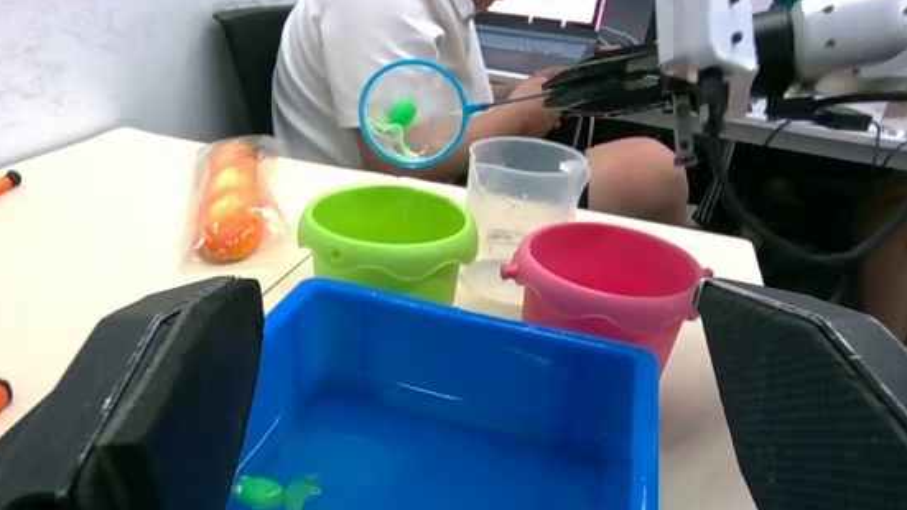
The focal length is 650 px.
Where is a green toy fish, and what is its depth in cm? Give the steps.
Location: (262, 492)
Opposite edges: (238, 498), (315, 496)
Size in pixels = √((315 - 238)² + (498 - 496)²) = 77 px
Actual size ≈ 3.4 cm
Depth = focal length · actual size / size in pixels = 650 · 3.4 / 77 = 28.7 cm
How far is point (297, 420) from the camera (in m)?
0.344
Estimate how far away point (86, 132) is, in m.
0.769
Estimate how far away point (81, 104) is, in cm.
75.4
